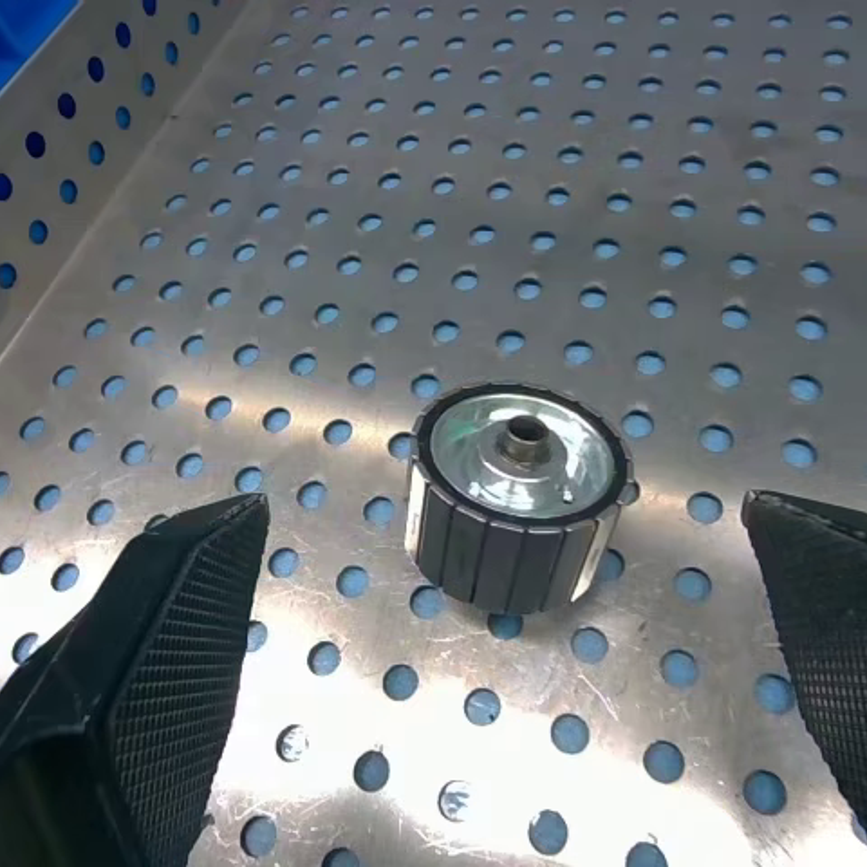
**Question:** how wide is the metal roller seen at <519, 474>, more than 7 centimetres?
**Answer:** No.

